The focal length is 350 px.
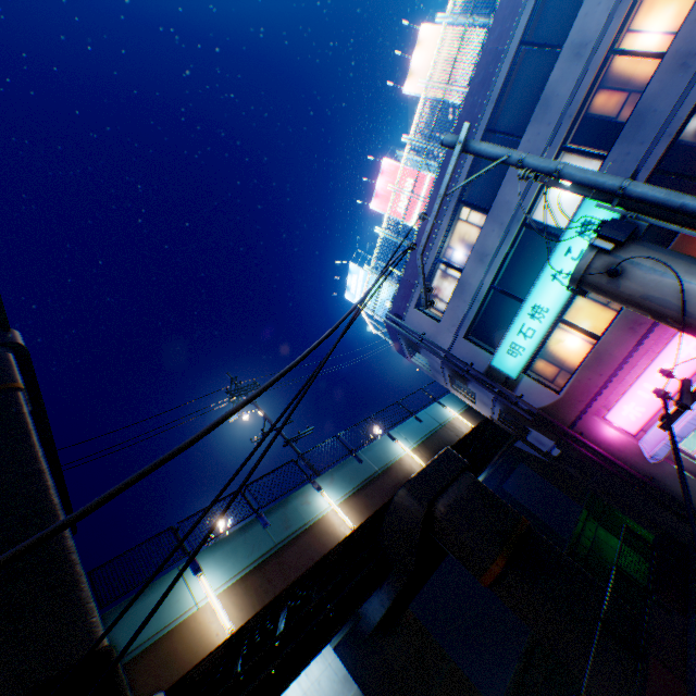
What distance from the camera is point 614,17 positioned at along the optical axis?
10.8m

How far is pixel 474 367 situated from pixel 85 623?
16.0 metres

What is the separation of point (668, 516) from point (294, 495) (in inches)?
543

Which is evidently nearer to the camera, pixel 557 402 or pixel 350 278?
pixel 557 402

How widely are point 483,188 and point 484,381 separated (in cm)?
858

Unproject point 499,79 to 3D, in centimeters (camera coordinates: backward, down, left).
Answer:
(-1323, -1019, -577)

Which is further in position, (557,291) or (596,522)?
(596,522)

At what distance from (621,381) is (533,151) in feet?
29.8

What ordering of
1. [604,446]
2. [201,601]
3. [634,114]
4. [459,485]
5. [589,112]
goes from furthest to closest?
[459,485]
[604,446]
[589,112]
[634,114]
[201,601]

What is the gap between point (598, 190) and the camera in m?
4.51

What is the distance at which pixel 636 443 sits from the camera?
42.1 ft

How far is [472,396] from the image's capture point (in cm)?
1952

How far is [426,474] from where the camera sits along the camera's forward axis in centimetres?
1536

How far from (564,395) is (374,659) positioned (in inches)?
692

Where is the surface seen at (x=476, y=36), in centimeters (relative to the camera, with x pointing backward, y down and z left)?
(-1362, -1220, -505)

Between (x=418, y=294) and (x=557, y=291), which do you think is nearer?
(x=557, y=291)

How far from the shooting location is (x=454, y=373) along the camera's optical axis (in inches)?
687

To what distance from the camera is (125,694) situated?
7914 millimetres

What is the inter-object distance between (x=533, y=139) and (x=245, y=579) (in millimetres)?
18216

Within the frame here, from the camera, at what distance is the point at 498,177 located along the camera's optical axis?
1461cm

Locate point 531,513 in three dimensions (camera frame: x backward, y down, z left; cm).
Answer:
(-5469, 2606, -2880)

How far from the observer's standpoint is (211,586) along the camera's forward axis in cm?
1055

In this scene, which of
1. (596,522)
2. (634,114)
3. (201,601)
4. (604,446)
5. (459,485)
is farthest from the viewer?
(596,522)
